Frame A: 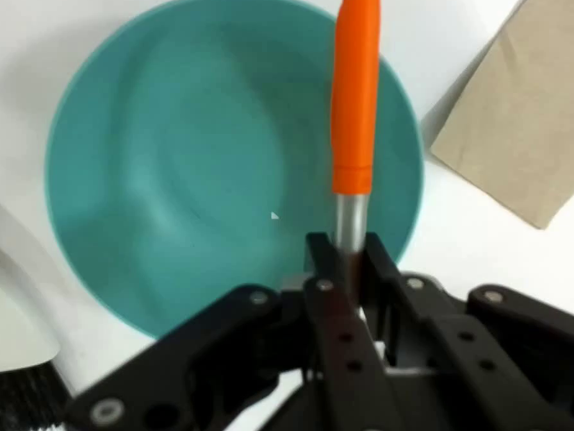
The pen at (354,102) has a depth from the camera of 14.3 cm.
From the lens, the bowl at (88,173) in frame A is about 21.9 cm away.
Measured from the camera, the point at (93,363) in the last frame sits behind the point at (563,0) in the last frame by 4.7 cm.
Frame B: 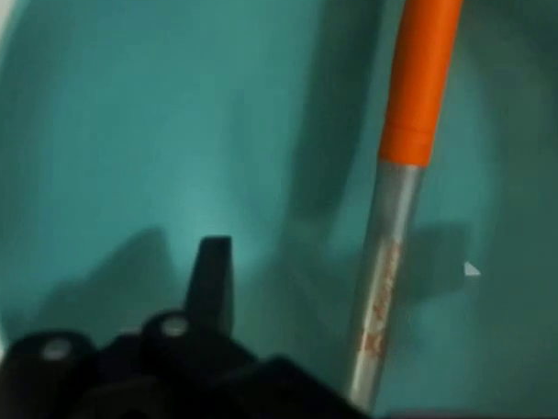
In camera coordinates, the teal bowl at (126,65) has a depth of 13.2 cm.
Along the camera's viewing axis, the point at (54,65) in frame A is 24.0 cm out.
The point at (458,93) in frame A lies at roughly 27.8 cm from the camera.
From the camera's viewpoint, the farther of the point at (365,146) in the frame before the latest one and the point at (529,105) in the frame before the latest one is the point at (529,105) in the frame before the latest one.
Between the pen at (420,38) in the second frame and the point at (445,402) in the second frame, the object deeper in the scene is the point at (445,402) in the second frame.
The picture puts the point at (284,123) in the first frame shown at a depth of 26.6 cm.
